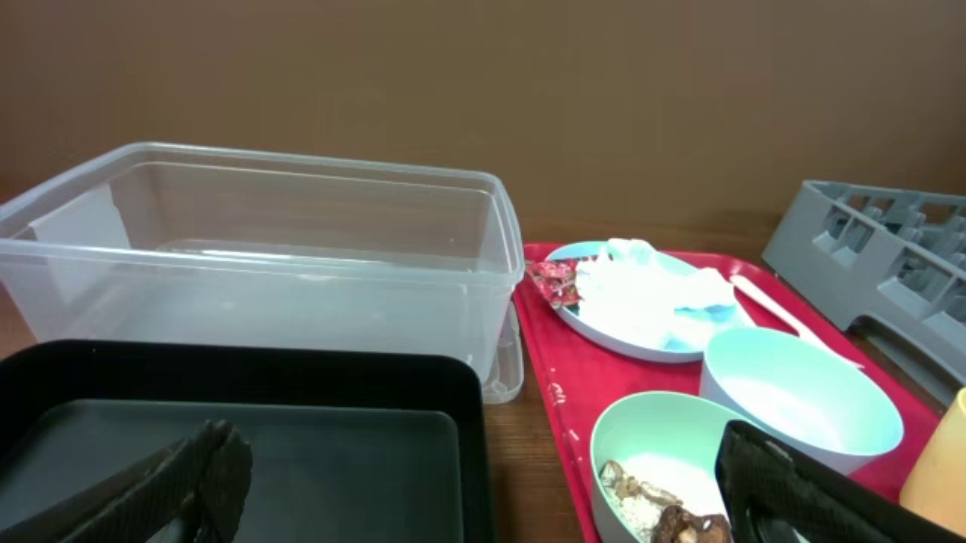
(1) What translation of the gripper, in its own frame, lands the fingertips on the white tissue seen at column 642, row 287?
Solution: 15.3 cm right / 14.8 cm down / 34.8 cm forward.
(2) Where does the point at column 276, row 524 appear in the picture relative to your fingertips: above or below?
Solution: Below.
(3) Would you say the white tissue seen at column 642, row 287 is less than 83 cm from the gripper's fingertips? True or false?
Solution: True.
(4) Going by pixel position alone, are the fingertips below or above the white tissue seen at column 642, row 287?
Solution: Below.
